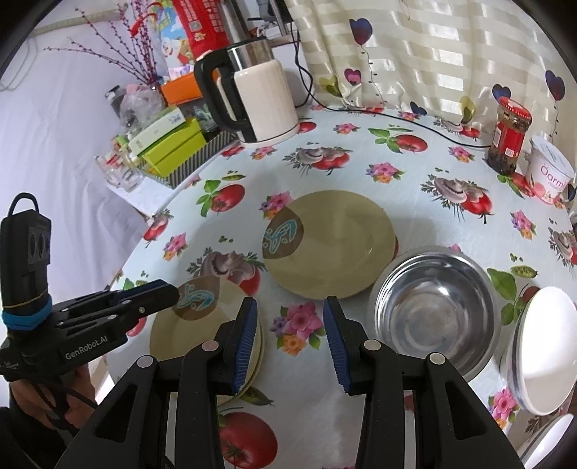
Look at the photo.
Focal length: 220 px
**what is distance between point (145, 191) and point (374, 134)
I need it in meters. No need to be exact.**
0.58 meters.

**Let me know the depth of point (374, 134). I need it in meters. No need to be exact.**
0.37 meters.

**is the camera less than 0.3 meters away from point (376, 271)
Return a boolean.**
True

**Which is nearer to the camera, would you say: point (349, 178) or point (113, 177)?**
Point (349, 178).

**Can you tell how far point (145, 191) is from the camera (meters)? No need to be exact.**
0.51 meters.

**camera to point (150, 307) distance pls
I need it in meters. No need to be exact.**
0.14 meters.

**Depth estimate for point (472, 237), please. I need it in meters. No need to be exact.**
0.20 meters.

